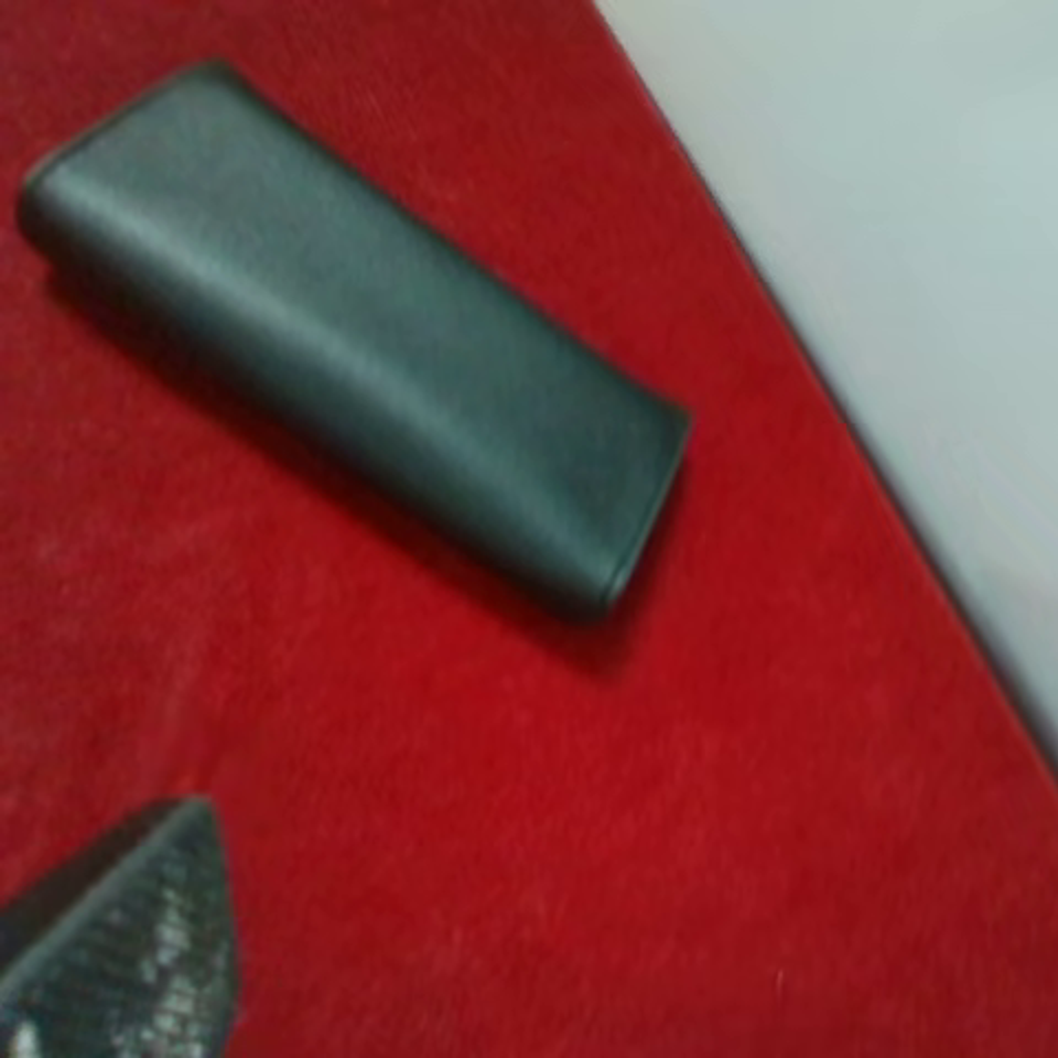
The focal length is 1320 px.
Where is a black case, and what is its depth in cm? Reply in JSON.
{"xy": [355, 331], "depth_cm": 34.6}
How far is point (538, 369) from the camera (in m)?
0.363
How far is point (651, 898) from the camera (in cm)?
38.6
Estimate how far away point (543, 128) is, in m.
0.414
